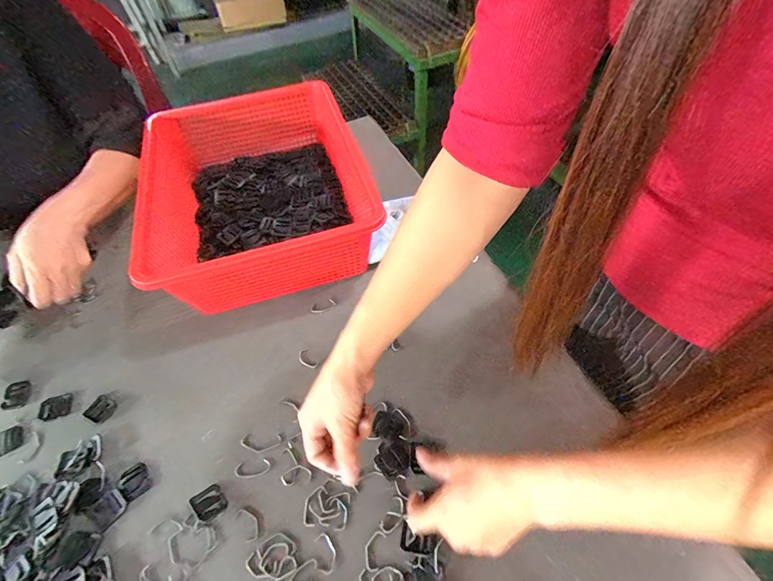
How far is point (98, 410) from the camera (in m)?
0.469
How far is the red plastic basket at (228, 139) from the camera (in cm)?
60.2
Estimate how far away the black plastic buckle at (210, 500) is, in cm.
40.4
